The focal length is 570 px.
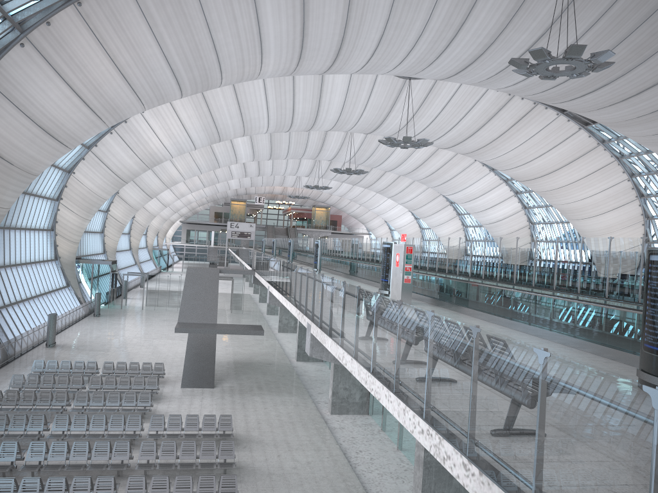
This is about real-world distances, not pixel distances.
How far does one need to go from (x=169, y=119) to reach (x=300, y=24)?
18613 millimetres

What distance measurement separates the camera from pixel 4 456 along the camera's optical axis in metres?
14.9

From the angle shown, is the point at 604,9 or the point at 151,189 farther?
the point at 151,189

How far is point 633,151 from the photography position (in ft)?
146

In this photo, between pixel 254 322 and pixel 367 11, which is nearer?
pixel 367 11

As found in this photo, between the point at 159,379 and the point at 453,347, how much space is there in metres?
23.2

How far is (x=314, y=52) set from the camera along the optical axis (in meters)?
28.5

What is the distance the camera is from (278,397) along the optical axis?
2437 cm

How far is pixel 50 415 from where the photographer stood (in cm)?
2009

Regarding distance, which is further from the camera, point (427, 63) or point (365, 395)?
point (427, 63)

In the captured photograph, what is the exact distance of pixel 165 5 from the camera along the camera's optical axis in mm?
22911

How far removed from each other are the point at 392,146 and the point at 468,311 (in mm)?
28315

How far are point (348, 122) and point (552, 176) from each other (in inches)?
743

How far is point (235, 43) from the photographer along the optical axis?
26.1 meters

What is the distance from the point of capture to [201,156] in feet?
200

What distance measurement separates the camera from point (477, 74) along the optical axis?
32.5 metres

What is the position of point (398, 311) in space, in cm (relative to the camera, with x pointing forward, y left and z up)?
(651, -79, -75)

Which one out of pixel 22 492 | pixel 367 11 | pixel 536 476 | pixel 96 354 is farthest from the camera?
pixel 96 354

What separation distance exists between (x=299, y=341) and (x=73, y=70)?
17818 millimetres

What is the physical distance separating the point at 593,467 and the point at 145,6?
2395 centimetres

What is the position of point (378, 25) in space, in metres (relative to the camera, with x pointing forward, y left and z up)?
(26.81, -2.31, 10.42)

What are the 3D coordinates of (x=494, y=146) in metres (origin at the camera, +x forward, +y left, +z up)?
(49.36, -14.33, 8.66)

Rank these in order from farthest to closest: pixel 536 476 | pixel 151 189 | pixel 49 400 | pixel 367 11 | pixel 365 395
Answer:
pixel 151 189
pixel 367 11
pixel 365 395
pixel 49 400
pixel 536 476
